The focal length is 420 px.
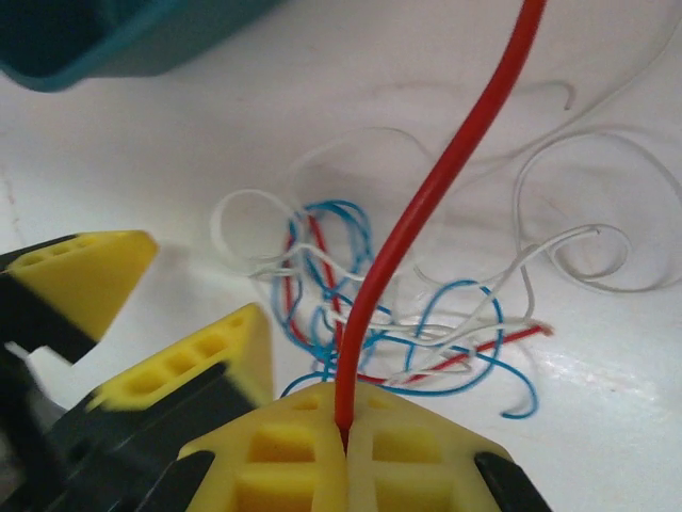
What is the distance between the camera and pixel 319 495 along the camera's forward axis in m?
0.055

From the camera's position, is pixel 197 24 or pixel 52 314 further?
pixel 52 314

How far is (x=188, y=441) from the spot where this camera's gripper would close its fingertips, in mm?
59

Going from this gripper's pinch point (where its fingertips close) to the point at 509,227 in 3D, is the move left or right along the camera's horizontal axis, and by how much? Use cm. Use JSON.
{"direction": "right", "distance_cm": 6.7}

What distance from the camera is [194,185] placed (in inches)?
9.29

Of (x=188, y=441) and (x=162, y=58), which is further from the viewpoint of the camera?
(x=162, y=58)

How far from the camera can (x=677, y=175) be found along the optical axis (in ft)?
0.458

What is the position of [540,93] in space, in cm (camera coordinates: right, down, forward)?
(7.3, -5.9, 15.0)

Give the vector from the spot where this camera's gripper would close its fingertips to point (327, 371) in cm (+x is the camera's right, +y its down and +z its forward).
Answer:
(-0.8, 3.0, 13.7)

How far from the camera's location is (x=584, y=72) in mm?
143

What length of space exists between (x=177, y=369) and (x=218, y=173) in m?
0.122

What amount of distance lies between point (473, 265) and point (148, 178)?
19.3cm

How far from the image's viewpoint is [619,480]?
0.581 ft

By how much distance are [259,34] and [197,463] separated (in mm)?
187

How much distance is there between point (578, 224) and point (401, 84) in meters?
0.088

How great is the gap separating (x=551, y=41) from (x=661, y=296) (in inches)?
3.93

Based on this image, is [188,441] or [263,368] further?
[263,368]

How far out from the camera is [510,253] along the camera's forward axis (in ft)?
0.560

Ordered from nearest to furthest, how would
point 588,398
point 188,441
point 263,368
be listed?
1. point 188,441
2. point 263,368
3. point 588,398

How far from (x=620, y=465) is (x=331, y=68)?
209mm

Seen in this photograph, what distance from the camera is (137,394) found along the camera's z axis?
0.407 feet

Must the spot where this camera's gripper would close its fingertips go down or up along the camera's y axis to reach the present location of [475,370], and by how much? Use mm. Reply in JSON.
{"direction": "down", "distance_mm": 19}

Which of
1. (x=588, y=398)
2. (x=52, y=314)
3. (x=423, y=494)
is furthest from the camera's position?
(x=52, y=314)

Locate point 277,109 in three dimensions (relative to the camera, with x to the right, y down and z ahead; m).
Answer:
(-0.029, -0.070, 0.199)

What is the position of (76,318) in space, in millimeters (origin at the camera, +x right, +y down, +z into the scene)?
(-133, 32, 210)

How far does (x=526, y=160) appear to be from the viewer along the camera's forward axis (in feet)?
0.520

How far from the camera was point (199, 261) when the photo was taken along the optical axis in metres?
0.251
